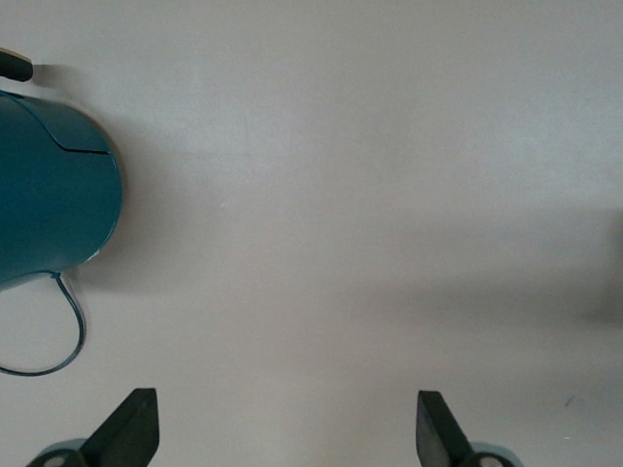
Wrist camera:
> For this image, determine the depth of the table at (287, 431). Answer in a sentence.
The camera sees the table at (287, 431) at a depth of 64.4 cm.
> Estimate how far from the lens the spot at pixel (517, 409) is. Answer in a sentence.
The camera is separated from the spot at pixel (517, 409) by 62.1 cm.
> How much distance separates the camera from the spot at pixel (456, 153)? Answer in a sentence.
The spot at pixel (456, 153) appears at a camera distance of 58.4 cm.
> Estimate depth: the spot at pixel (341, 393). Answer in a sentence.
The distance between the camera and the spot at pixel (341, 393) comes out to 63.1 cm.
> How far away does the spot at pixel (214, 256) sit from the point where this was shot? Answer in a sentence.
The camera is separated from the spot at pixel (214, 256) by 61.8 cm.
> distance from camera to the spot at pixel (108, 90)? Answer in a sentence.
The photo places the spot at pixel (108, 90) at a depth of 59.8 cm.
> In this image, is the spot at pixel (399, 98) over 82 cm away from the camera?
Nope
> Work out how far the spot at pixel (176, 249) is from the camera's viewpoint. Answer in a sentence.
From where the picture was taken, the spot at pixel (176, 249) is about 62.0 cm away.
